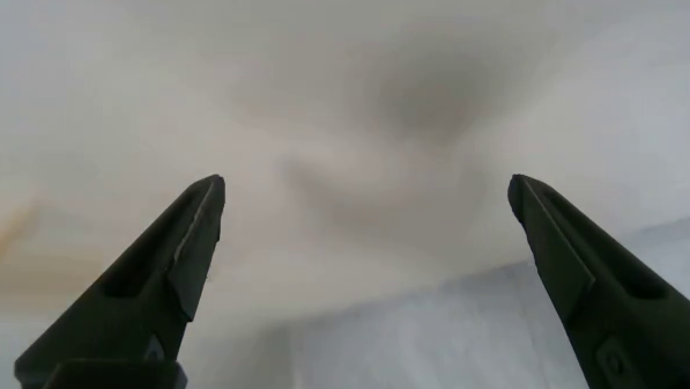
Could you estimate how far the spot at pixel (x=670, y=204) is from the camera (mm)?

384 mm.

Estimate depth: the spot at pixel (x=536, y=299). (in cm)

64.4 cm.

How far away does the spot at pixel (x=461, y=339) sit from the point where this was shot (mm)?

709 mm.

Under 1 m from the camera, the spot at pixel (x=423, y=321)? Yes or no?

Yes.

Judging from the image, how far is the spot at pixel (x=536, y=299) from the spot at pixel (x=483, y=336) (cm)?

11.7 cm.

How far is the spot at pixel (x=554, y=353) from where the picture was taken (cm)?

61.5 cm.

